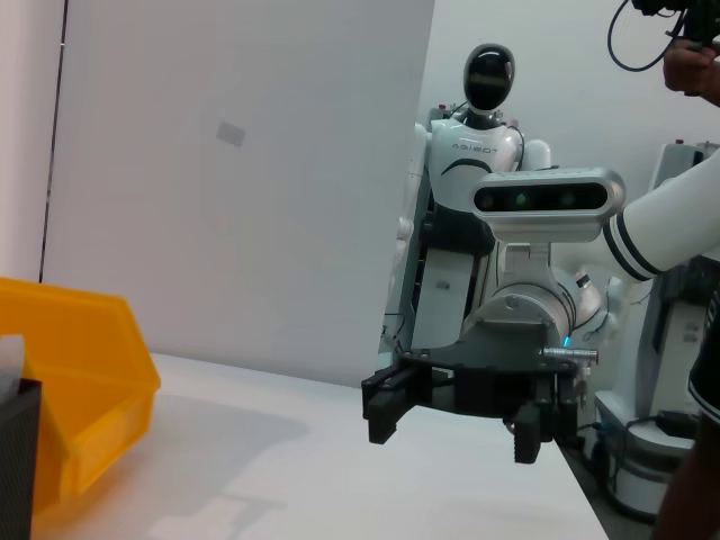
**What's the distance between the surface at x=136, y=468 and the surface at x=131, y=69?**
475 mm

**Distance of the surface at x=437, y=335 from the lens?**
2604 mm

**I want to know how far the surface at x=690, y=298 is from the surface at x=174, y=344.**
2107 mm

**How much distance separates the camera from the surface at x=690, y=298?**
2404 mm

**What's the z-distance of the surface at x=174, y=344 from the camera?**
813 mm

**How far is the surface at x=136, y=468 from me, looking through this camera?**
515 mm

**What's the z-distance of the surface at x=131, y=69 from the camera?**
787 mm

